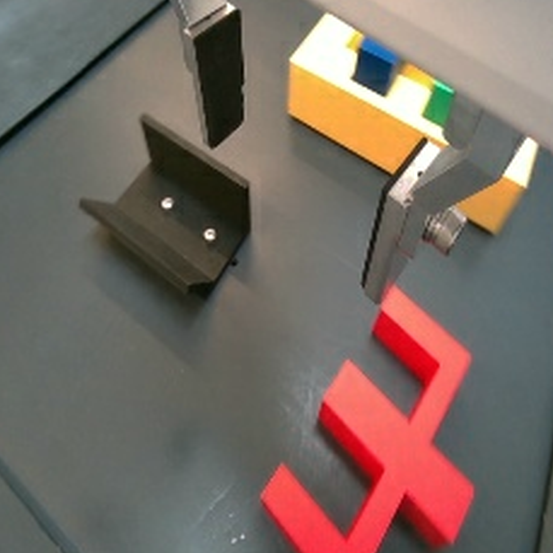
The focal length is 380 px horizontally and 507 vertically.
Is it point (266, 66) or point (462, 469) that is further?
point (266, 66)

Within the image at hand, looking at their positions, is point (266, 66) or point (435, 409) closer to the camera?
point (435, 409)

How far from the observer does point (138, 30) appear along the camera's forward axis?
1.583 ft

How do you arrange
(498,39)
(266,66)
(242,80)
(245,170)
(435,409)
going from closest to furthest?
(498,39), (242,80), (435,409), (245,170), (266,66)

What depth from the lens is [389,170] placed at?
0.385 meters

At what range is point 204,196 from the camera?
0.354 meters

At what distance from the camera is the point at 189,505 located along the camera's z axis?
257 mm

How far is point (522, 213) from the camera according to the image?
0.373 metres

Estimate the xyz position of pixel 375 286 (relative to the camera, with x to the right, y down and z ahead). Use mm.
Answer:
(36, 3, 137)

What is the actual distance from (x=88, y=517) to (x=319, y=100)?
33.6cm

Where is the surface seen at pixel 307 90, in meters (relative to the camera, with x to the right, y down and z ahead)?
(0.032, -0.144, 0.386)

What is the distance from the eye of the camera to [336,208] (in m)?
0.369

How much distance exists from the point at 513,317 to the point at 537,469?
0.311 feet

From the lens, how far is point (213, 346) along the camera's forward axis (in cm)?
30.6

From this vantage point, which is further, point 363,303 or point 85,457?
point 363,303

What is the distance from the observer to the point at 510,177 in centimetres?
31.7

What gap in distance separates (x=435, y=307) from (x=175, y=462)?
23.2 cm

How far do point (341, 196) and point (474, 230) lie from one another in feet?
0.424

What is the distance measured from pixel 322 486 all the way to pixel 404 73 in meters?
0.322

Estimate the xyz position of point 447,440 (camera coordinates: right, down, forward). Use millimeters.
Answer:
(127, 91, 280)

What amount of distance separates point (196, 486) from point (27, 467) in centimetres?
12.1

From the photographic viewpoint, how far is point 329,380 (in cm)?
29.7

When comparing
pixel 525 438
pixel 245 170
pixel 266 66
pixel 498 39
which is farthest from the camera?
pixel 266 66
